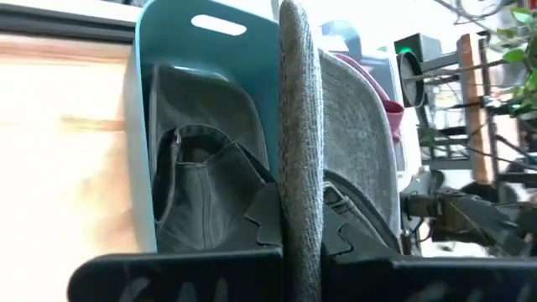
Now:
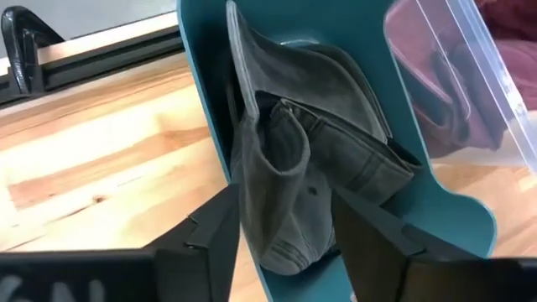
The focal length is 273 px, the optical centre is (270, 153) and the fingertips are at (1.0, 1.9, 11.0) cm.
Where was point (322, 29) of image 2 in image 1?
[232, 68]
